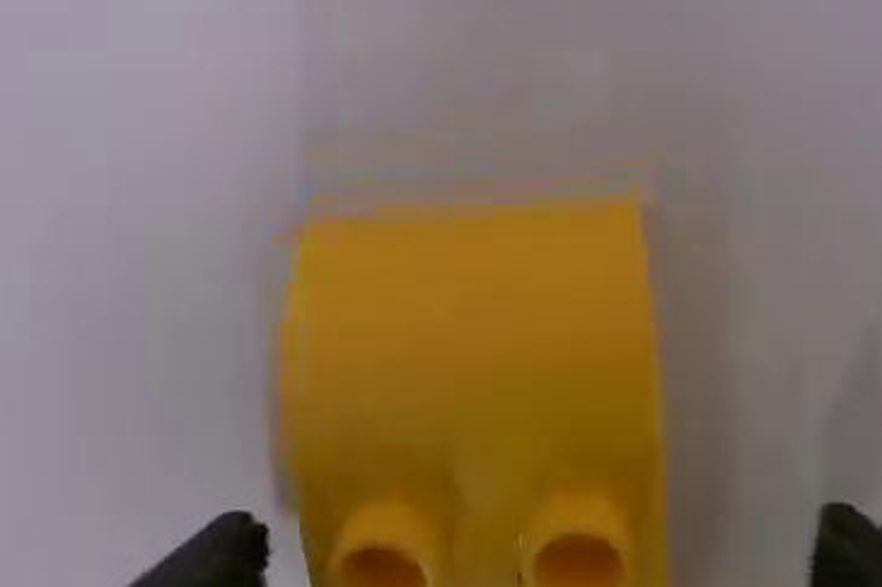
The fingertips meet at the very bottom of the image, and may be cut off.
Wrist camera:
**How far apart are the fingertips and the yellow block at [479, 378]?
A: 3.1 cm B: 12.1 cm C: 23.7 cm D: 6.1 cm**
A: 3.1 cm

